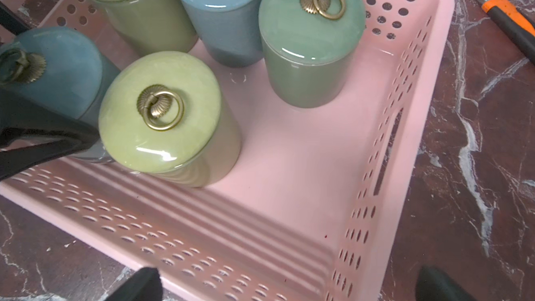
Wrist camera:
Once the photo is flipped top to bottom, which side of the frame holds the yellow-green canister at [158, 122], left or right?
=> Left
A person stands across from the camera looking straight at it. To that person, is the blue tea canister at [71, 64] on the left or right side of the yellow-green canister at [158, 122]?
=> Right
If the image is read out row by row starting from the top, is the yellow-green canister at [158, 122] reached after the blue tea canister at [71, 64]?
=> Yes
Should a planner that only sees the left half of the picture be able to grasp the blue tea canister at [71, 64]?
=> Yes
